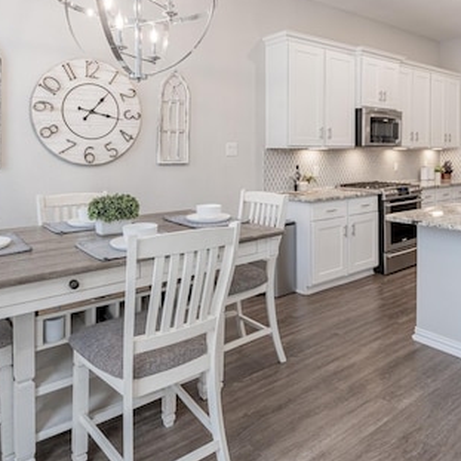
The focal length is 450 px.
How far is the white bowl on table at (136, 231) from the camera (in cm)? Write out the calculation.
Edges: (112, 248), (155, 222)
Actual size ≈ 24.3 cm
Size in pixels = √((155 − 112)² + (248 − 222)²) = 50 px
Distance from the camera = focal length × actual size / size in pixels = 450 × 24.3 / 50 = 218.7 cm
